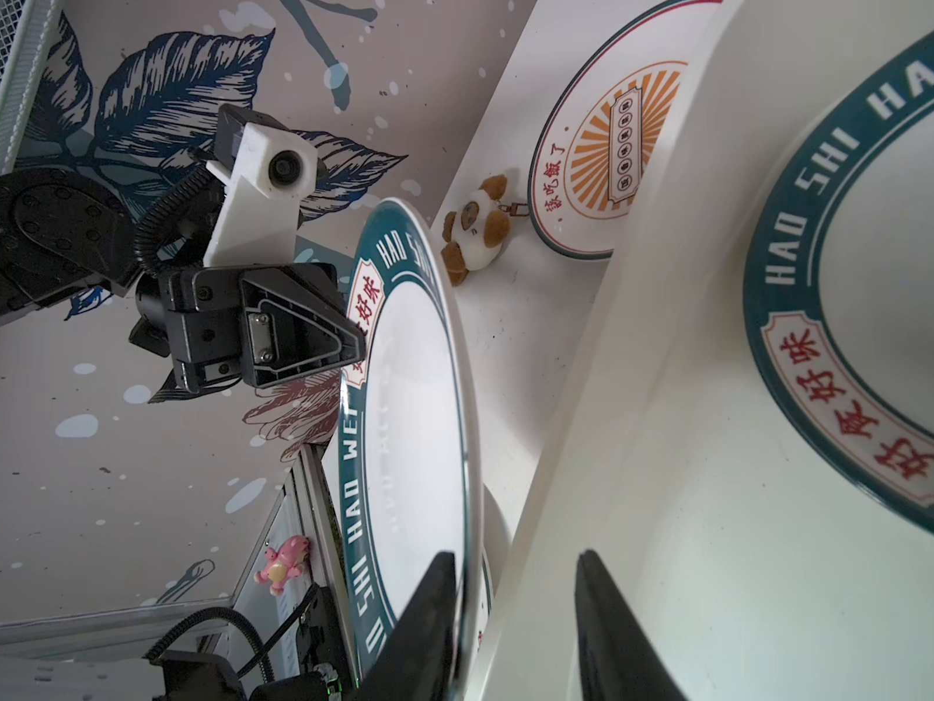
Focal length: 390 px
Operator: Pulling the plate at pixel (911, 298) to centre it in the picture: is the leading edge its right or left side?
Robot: left
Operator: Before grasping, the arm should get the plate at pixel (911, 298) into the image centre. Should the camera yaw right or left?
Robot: right
